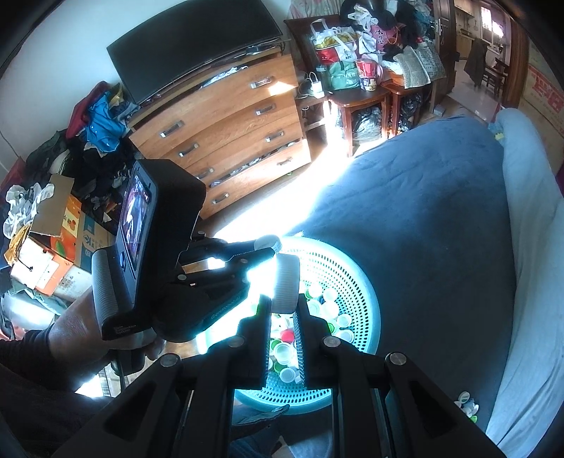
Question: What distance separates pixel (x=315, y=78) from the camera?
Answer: 0.967 m.

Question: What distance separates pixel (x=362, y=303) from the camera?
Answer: 0.371 m.

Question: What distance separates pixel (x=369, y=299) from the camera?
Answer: 0.341 m.

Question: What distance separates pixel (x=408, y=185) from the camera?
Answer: 0.554 m.

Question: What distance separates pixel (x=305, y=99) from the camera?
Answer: 1.046 m.

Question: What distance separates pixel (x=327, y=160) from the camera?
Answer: 1.372 m.

